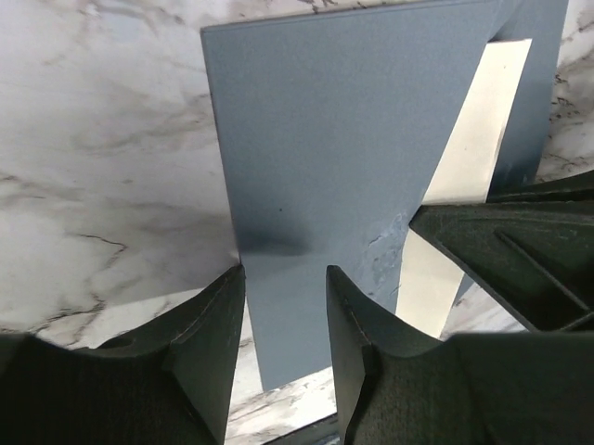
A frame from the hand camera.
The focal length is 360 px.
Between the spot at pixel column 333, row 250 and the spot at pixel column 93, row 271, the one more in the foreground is the spot at pixel column 93, row 271.
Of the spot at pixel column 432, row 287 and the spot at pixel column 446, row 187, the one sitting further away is the spot at pixel column 432, row 287.
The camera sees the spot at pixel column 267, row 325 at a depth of 18.6 centimeters.
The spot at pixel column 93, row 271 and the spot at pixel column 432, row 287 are 17.7 centimeters apart.
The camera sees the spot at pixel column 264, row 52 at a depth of 9.6 centimeters.
